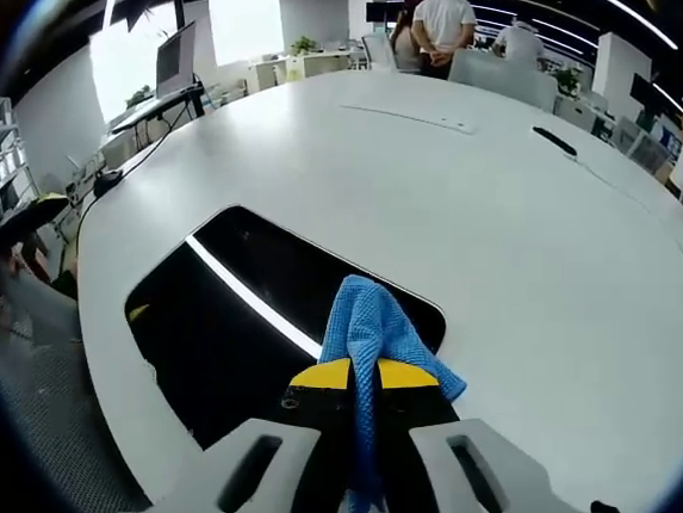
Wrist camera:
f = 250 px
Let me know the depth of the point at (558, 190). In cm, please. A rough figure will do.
Looks like 23 centimeters.
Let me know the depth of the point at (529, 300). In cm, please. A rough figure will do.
Looks like 14 centimeters.
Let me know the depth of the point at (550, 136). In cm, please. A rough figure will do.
Looks like 34 centimeters.
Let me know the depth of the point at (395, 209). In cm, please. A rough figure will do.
Looks like 21 centimeters.
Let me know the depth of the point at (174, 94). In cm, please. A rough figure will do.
Looks like 54 centimeters.
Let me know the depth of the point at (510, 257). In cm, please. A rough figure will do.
Looks like 17 centimeters.
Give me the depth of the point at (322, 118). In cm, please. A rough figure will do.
Roughly 41 centimeters from the viewpoint.
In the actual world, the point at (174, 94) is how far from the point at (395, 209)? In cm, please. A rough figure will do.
Best guess: 81 centimeters.
